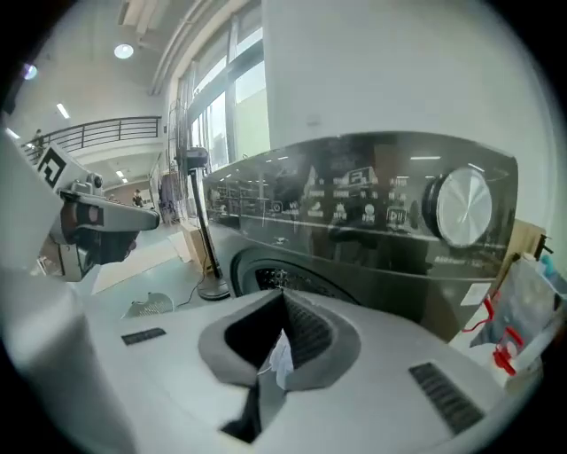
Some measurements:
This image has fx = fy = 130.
(1) what is distance of the dark front-loading washing machine near 354,213 to the camera
Solution: Roughly 12.7 cm from the viewpoint.
(2) Does the camera see the point at 285,150 from a shorter distance than the point at 252,223?
Solution: Yes
(3) Is the point at 166,259 more than 70 cm from where the picture was taken?
Solution: Yes
(4) From where this photo was taken, how far away is the point at 382,241?
Solution: It's roughly 12.0 cm from the lens.
